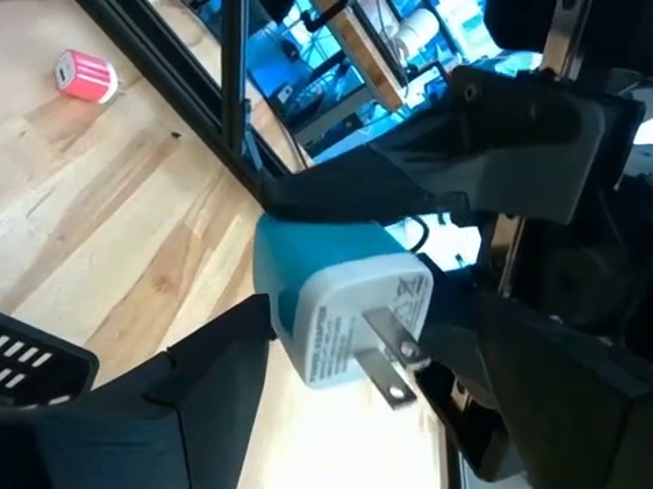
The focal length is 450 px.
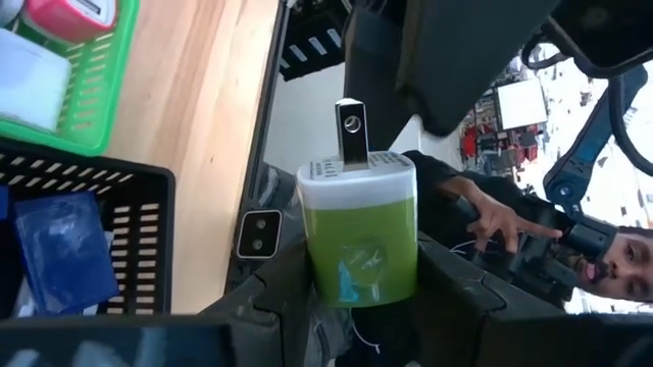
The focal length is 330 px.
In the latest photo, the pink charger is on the left.
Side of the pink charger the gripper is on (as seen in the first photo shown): right
